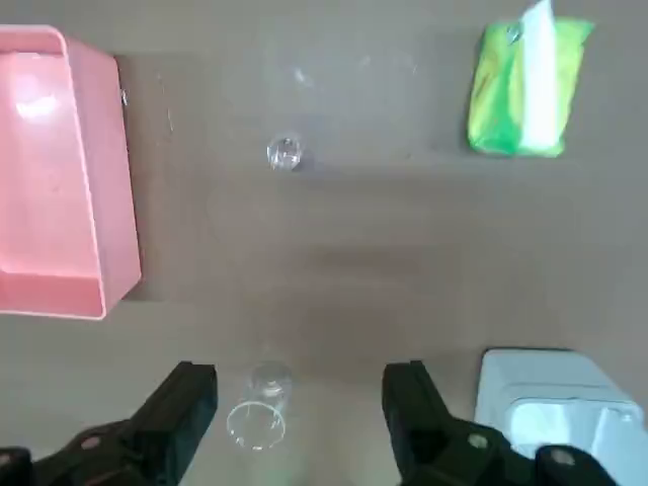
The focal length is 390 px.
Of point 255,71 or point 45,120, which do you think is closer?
point 255,71

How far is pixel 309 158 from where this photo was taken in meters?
0.50

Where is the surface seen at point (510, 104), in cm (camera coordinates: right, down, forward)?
(19.1, -14.8, 40.5)

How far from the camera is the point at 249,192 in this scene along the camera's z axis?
51.8 centimetres

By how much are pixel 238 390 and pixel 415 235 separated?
14.37 inches

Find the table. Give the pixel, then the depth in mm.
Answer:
(405, 263), 529 mm

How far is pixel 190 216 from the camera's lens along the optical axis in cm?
53.4

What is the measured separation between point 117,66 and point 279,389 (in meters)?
0.50

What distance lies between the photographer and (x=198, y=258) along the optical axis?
21.72 inches

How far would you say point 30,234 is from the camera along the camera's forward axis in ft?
1.83

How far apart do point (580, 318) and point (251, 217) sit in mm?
469

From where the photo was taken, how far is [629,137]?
0.46 meters

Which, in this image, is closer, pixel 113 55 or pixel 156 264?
pixel 113 55

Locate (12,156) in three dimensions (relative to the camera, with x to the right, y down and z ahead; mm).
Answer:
(-426, -123, 526)

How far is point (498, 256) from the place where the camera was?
51.5 centimetres

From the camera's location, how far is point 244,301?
1.856 ft

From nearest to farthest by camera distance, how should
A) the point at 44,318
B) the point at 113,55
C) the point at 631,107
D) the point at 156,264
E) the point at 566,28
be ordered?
1. the point at 566,28
2. the point at 631,107
3. the point at 113,55
4. the point at 156,264
5. the point at 44,318

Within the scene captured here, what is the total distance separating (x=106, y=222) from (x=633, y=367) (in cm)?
72.7
